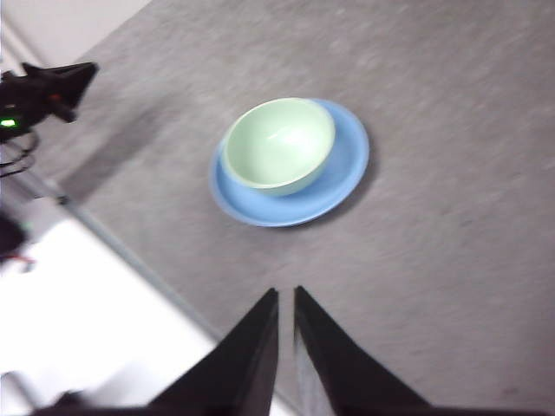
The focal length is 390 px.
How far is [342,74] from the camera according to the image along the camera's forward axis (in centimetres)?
58.2

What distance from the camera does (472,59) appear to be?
0.541m

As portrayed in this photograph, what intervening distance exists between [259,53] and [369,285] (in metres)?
0.437

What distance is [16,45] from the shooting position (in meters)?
1.246

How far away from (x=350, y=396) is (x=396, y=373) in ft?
1.081

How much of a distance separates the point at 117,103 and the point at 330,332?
677mm

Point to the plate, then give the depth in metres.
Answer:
[346,173], 0.473 metres

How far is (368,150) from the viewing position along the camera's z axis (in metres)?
0.474

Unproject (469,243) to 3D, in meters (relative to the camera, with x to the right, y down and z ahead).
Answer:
(0.192, 0.039, 0.408)

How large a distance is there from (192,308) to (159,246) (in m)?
0.099

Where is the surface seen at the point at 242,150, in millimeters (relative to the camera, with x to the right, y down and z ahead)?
(-54, -73, 502)

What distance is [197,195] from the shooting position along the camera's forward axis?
52.5 cm

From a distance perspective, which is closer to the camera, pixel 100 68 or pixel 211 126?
pixel 211 126

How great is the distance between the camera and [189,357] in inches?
16.19

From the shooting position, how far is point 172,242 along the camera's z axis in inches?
19.40

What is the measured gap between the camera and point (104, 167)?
0.591 meters

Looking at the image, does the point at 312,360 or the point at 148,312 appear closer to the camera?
the point at 312,360

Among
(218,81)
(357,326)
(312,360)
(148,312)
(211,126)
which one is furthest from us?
(218,81)
